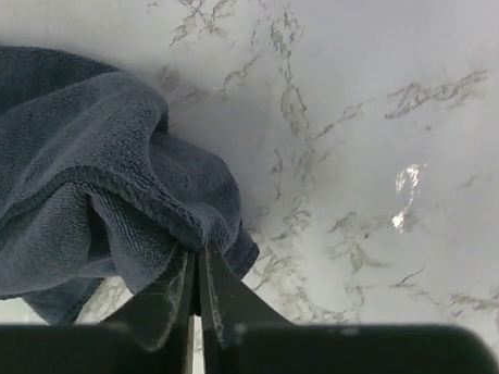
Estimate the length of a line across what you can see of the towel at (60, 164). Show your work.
True span ≈ 15.4 cm
Edge pixels: (33, 307), (82, 56)
Span in pixels = √((82 − 33)² + (307 − 56)²) = 256 px
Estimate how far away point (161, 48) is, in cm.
21.7
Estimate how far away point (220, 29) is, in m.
0.204
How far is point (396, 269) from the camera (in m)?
0.194
